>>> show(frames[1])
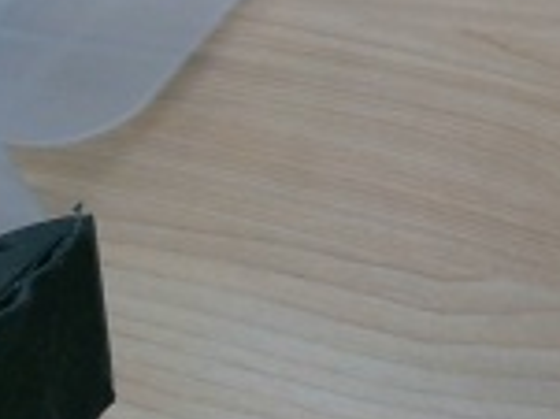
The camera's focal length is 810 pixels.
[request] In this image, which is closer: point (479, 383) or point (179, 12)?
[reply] I'd say point (479, 383).
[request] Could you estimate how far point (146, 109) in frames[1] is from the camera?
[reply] Roughly 0.280 m from the viewpoint.
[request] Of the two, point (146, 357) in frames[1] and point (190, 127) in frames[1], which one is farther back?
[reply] Point (190, 127) in frames[1] is farther.
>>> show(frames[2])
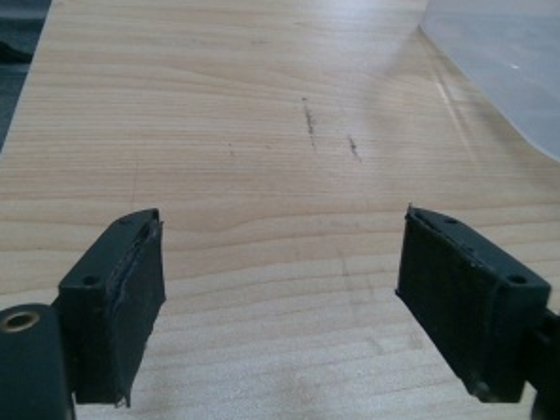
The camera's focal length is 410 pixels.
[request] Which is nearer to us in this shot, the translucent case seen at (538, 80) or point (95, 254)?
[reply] Point (95, 254), I think.
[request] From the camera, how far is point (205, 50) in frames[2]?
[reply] I'd say 0.231 m.
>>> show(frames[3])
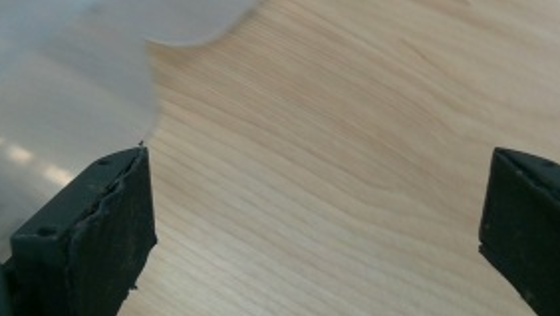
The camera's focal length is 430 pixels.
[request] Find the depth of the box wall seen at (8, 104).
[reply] Maybe 0.210 m.
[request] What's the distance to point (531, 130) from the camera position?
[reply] 0.227 m from the camera.
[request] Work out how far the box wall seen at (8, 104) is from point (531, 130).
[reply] I get 0.267 m.
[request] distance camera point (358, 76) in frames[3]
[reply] Looks like 0.237 m.
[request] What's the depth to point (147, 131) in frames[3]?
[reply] Close to 0.207 m.
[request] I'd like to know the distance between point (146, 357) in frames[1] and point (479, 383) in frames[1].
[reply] Looks like 0.087 m.
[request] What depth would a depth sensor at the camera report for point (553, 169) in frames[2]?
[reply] 0.225 m or so.
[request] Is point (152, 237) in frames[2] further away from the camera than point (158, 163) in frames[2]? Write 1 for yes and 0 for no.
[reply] 0
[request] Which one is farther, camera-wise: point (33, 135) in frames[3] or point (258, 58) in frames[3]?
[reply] Point (258, 58) in frames[3] is further away.
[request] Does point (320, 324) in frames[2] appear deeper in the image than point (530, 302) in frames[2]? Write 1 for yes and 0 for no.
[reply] 1
